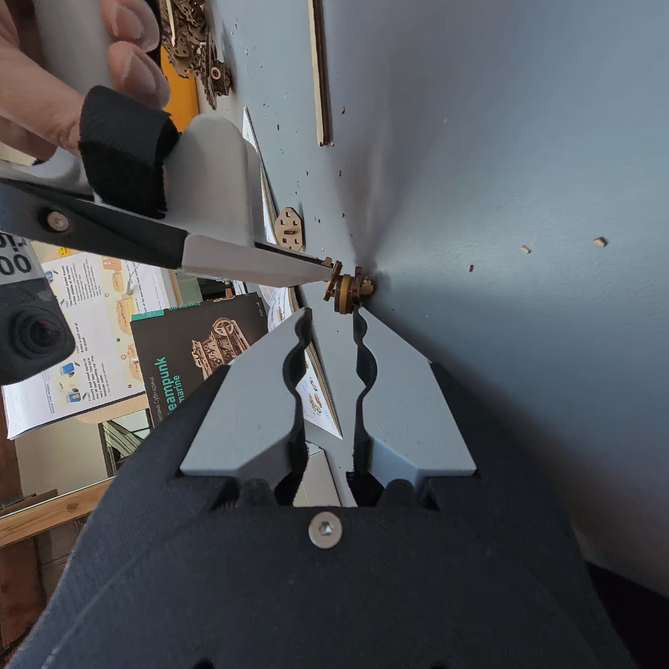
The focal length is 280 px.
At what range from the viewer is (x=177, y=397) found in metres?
0.359

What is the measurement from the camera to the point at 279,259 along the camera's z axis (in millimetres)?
125

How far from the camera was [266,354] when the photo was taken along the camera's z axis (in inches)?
3.93

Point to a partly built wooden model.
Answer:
[197, 47]

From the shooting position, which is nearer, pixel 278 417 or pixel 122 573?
pixel 122 573

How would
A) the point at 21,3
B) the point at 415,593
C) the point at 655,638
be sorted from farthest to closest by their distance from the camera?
1. the point at 21,3
2. the point at 655,638
3. the point at 415,593

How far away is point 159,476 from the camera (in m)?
0.063

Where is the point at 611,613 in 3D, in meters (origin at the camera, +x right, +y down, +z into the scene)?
(0.069, 0.070, 0.070)

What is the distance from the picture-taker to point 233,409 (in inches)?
3.10

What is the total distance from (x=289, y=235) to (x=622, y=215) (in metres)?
0.183

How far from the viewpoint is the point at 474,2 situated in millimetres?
67

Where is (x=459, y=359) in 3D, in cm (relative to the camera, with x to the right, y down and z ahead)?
(4.4, 0.9, 9.9)

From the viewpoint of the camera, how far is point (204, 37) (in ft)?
1.000

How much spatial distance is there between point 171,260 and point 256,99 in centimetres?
19.8

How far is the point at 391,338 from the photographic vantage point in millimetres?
107

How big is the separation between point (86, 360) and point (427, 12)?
2.131 feet

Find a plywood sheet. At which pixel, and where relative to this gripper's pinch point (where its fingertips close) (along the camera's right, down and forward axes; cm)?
(320, 72), offset (-0.6, -10.6, -2.4)

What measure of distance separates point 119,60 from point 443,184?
0.414 ft

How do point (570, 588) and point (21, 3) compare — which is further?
point (21, 3)
